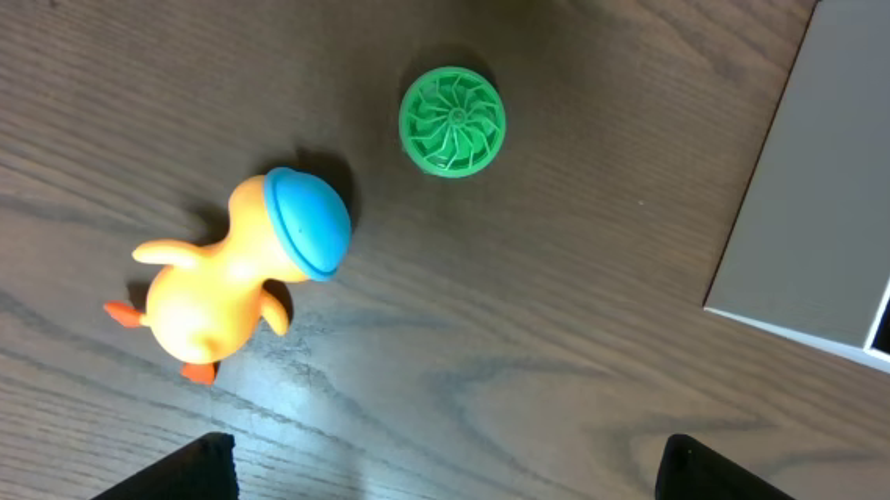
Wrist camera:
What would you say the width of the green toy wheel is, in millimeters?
around 50 millimeters

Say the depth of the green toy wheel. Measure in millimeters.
around 238 millimeters

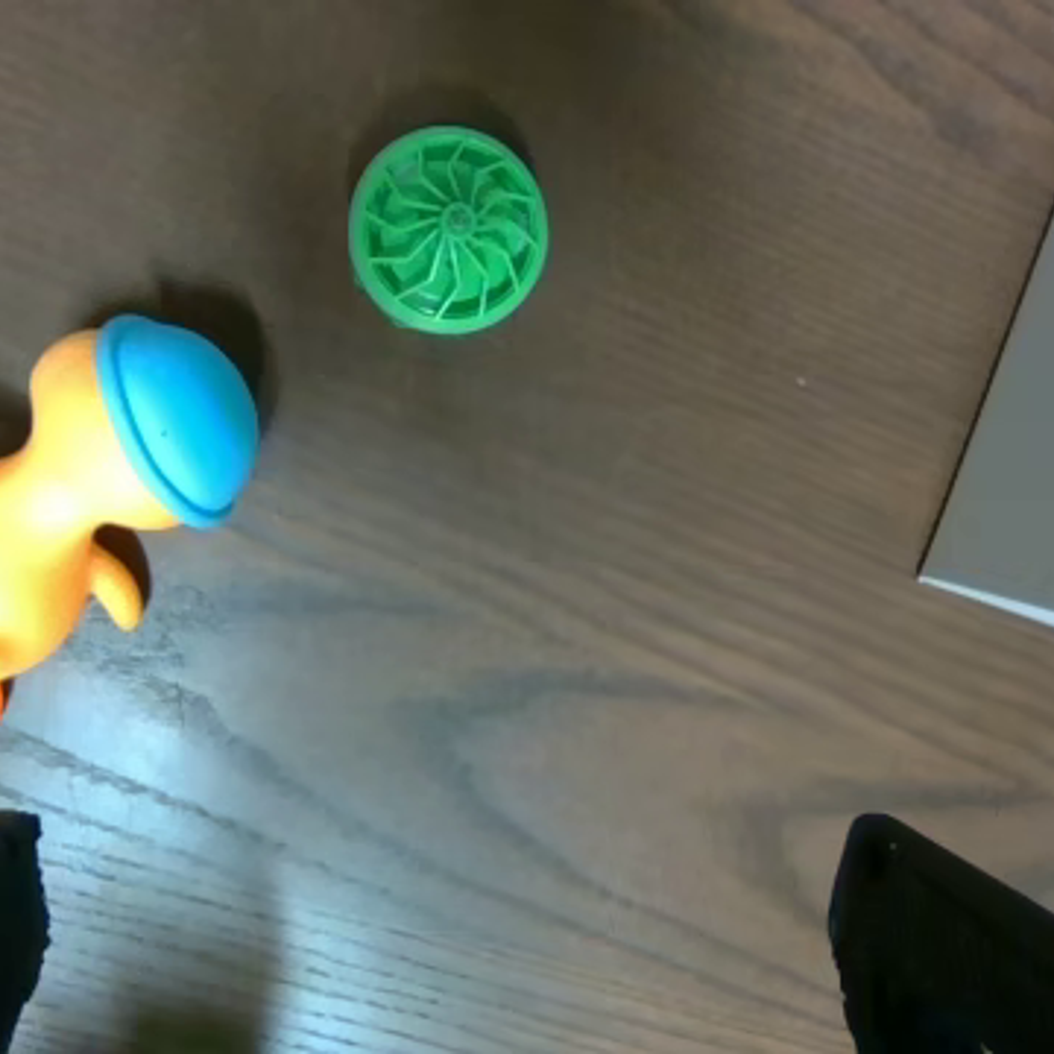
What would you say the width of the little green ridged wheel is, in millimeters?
around 49 millimeters

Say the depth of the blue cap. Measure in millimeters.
around 216 millimeters

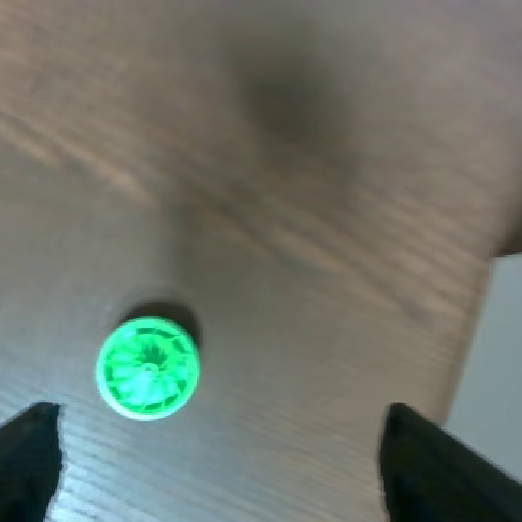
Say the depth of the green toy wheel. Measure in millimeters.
around 239 millimeters

